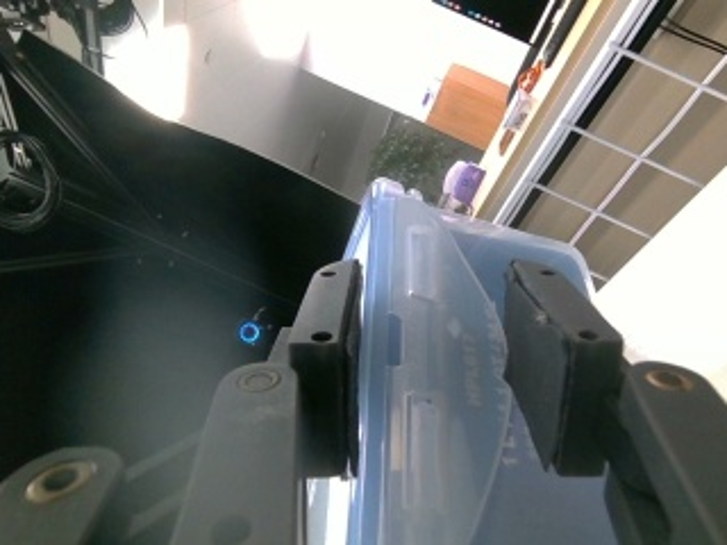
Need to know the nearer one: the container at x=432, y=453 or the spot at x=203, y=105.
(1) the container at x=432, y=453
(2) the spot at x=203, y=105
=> 1
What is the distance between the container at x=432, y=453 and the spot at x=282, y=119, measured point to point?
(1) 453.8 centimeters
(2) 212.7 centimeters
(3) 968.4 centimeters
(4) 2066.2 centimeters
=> 1
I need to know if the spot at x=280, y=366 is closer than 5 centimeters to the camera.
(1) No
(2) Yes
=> 1
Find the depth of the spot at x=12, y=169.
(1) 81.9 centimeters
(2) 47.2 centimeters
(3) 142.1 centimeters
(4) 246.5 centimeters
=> 3
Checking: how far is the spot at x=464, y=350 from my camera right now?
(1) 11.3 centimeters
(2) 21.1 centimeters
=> 1
